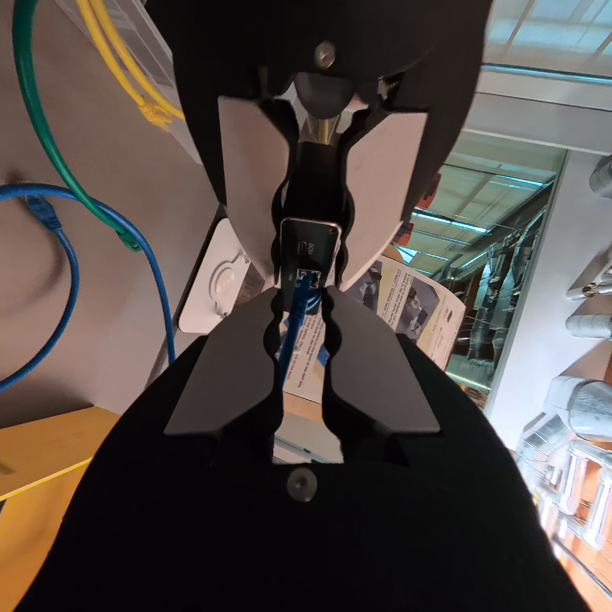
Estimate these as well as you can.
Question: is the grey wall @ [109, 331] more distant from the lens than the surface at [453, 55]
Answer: Yes

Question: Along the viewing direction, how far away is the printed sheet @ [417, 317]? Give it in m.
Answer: ~0.479 m

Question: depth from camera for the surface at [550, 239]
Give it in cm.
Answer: ~245.3 cm

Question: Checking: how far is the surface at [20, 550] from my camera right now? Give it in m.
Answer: ~0.313 m

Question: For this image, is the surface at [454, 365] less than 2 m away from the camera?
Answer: No

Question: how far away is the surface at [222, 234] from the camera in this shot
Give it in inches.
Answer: ~18.9 in

